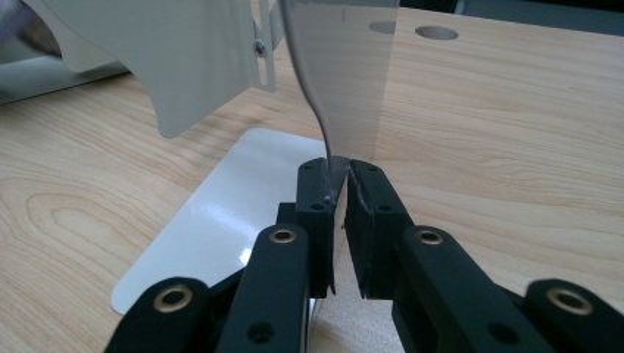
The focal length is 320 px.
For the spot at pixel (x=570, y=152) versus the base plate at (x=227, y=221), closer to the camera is the base plate at (x=227, y=221).
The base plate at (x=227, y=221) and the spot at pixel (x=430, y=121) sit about 162 millimetres from each other.
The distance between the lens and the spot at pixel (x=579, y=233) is 160 millimetres.
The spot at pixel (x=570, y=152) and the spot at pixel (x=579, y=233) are 75 millimetres apart.
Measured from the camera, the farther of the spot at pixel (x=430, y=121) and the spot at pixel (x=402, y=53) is the spot at pixel (x=402, y=53).
